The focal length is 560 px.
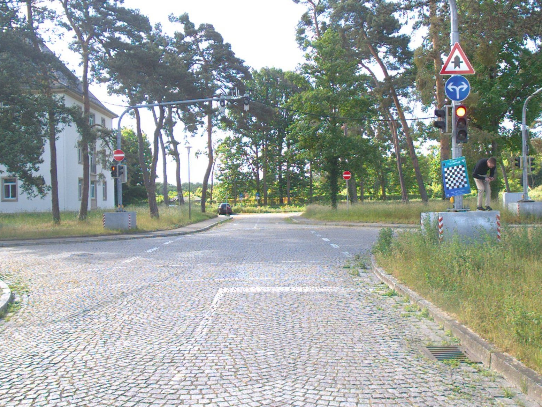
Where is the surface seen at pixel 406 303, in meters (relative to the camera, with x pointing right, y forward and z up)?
(2.09, 8.64, -1.47)

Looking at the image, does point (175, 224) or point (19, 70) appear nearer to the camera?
point (19, 70)

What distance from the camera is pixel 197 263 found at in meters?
14.4

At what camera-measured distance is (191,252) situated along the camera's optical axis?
17446 millimetres

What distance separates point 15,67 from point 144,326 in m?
22.7

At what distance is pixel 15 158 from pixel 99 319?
63.9 feet

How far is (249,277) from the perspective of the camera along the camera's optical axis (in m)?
11.4

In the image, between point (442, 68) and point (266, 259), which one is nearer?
point (442, 68)

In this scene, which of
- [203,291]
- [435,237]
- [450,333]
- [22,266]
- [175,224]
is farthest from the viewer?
[175,224]

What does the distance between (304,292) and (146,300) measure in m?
2.60

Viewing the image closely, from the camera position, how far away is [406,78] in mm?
41332

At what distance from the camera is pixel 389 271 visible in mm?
10981

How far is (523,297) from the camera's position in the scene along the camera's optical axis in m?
6.15

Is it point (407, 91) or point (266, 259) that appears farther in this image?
point (407, 91)

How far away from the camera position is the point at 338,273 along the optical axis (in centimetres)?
1196

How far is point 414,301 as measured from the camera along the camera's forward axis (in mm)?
8636

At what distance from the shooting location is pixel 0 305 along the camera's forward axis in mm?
9142

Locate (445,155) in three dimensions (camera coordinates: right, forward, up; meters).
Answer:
(11.47, 36.84, 3.04)

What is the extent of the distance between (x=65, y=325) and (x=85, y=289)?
11.5 ft

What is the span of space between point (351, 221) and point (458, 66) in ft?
81.1

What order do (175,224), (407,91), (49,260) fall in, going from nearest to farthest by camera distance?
(49,260) → (175,224) → (407,91)

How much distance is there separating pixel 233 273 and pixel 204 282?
1.13 meters

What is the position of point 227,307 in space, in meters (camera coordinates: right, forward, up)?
(-0.62, 8.18, -1.43)
